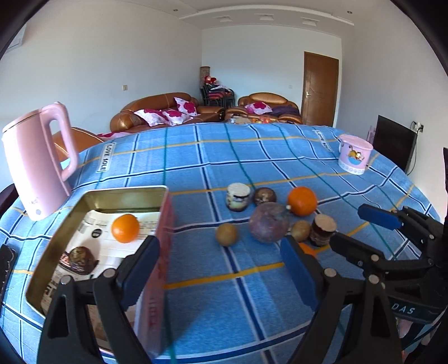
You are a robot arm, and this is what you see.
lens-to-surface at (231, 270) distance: 16.6 cm.
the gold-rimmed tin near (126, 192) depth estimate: 21.7 cm.
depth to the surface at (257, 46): 295.0 cm.
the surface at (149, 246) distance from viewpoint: 9.3 cm.
